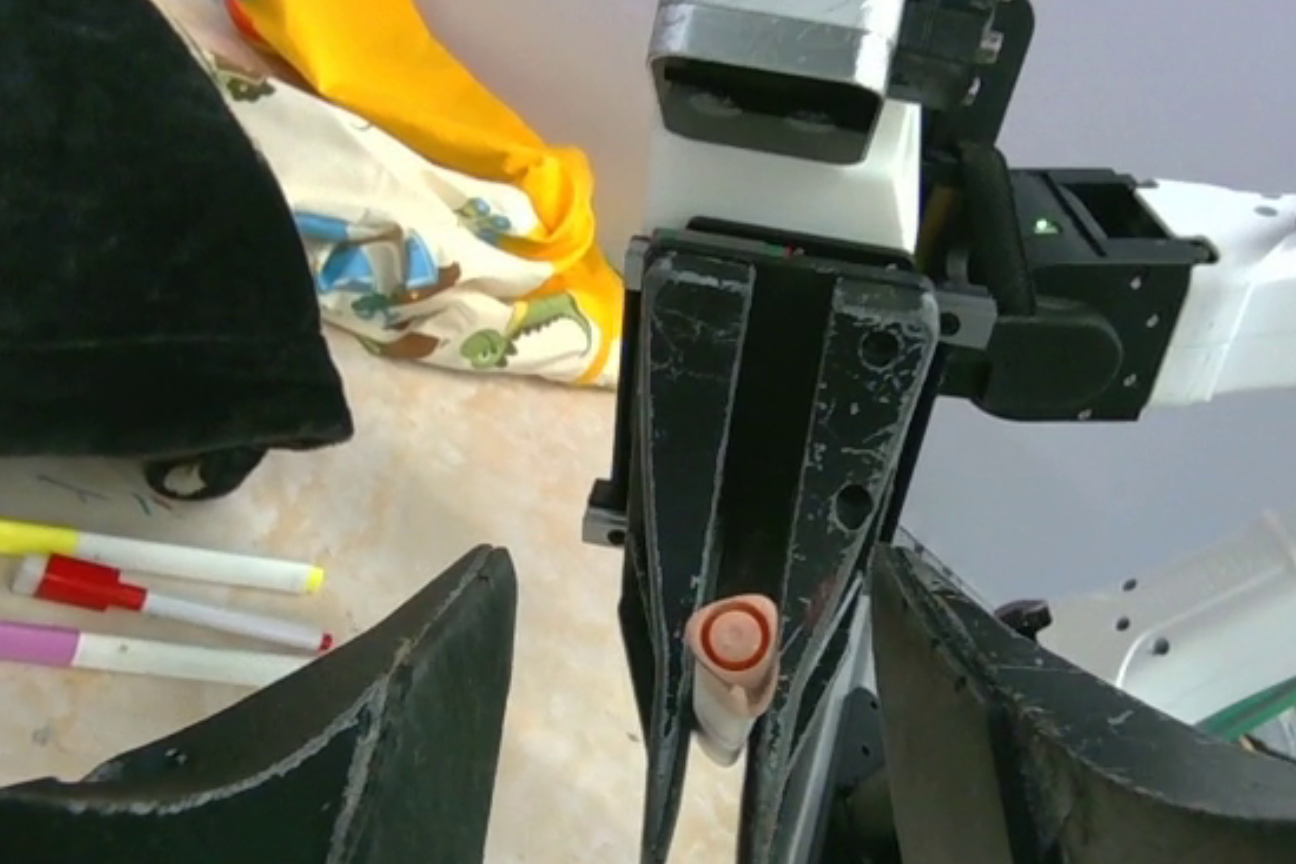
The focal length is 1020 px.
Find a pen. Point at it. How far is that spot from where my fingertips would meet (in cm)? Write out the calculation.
Where the fingertips would meet: pixel (691, 573), depth ≈ 14.9 cm
Pen: pixel (60, 580), depth ≈ 34.6 cm
Ahead = object depth − fingertip depth = 34.6 − 14.9 = 19.7 cm
Right of the fingertips ≈ -21.6 cm
Down from the fingertips ≈ 2.9 cm
Straight-line distance = √(ahead² + right² + down²) = √(19.7² + (-21.6)² + 2.9²) = 29.4 cm
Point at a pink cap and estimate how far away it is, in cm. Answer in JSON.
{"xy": [17, 641], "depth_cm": 32.6}
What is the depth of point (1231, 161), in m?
0.624
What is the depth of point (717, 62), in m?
0.170
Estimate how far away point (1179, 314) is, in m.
0.294
